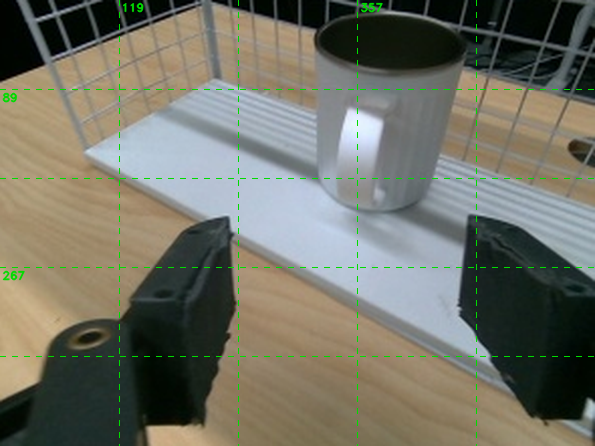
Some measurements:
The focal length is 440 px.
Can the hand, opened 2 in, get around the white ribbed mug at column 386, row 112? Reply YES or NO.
NO

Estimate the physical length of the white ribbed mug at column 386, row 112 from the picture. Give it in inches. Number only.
4.9

